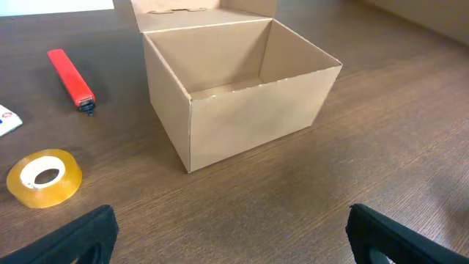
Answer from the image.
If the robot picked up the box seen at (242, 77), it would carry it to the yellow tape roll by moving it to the left in the frame.
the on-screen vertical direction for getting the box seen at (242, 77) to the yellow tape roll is down
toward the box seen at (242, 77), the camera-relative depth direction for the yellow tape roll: farther
